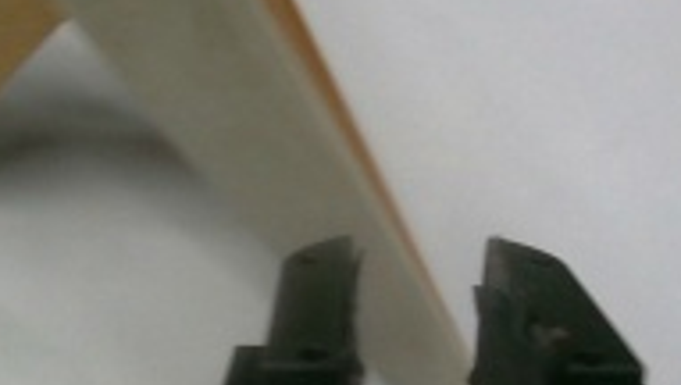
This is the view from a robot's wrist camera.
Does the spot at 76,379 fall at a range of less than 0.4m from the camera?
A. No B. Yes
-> B. Yes
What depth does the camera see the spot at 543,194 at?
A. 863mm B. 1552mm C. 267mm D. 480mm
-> C. 267mm
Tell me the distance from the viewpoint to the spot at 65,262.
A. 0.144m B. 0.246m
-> B. 0.246m
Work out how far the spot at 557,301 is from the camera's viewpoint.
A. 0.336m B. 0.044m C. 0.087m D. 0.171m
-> C. 0.087m
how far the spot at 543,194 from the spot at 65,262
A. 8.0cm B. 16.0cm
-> B. 16.0cm
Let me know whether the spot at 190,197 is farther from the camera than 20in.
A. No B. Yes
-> A. No
